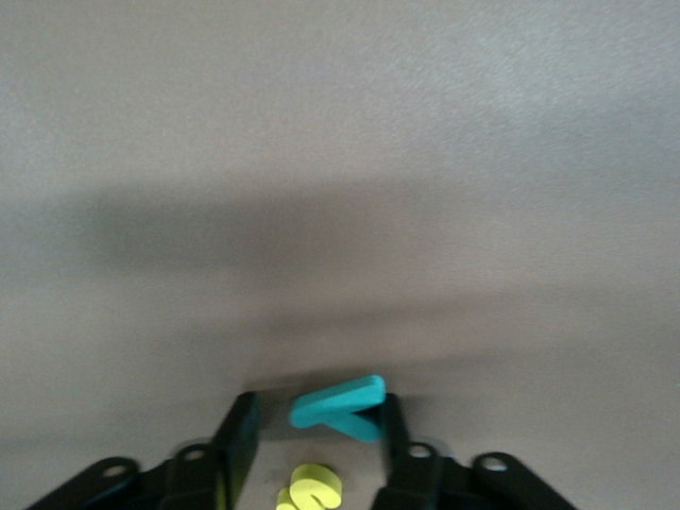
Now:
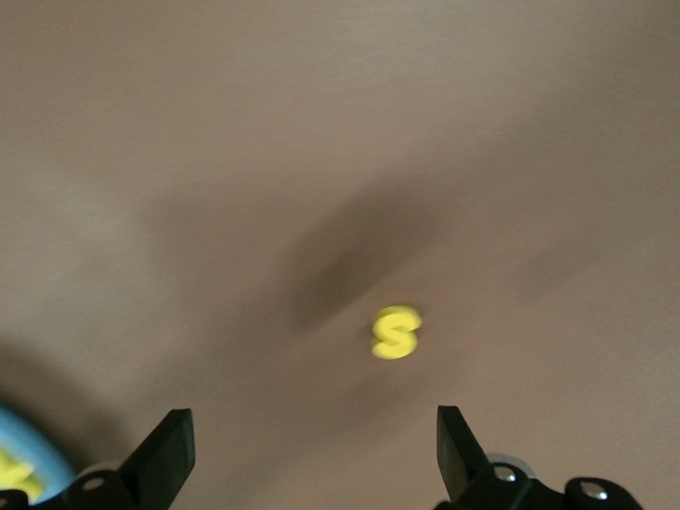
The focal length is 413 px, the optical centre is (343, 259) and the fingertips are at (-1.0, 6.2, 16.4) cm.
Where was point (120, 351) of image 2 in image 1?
out of view
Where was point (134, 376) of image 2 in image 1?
out of view
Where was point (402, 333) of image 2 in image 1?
[319, 506]
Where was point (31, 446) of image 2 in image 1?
out of view
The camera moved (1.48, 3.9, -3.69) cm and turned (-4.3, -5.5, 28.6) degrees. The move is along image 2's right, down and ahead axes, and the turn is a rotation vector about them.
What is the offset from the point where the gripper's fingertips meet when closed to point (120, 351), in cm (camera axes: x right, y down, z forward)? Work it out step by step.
In image 1: out of view, so can't triangulate
Depth by eye ≈ 20.2 cm
Right of the camera = (x - centre x) * depth / focal length = (120 - 343) * 20.2 / 413 = -10.9 cm
Down from the camera = (y - centre y) * depth / focal length = (351 - 259) * 20.2 / 413 = 4.5 cm
From the fingertips = (right, down, depth) - fingertips = (-10.9, 4.5, 20.2) - (-1.0, 6.2, 16.4) = (-9.9, -1.7, 3.8) cm
Between the fingers? no
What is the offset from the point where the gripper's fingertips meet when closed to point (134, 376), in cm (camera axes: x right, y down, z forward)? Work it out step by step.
In image 1: out of view, so can't triangulate
Depth by eye ≈ 20.7 cm
Right of the camera = (x - centre x) * depth / focal length = (134 - 343) * 20.7 / 413 = -10.5 cm
Down from the camera = (y - centre y) * depth / focal length = (376 - 259) * 20.7 / 413 = 5.9 cm
From the fingertips = (right, down, depth) - fingertips = (-10.5, 5.9, 20.7) - (-1.0, 6.2, 16.4) = (-9.5, -0.3, 4.3) cm
Between the fingers? no
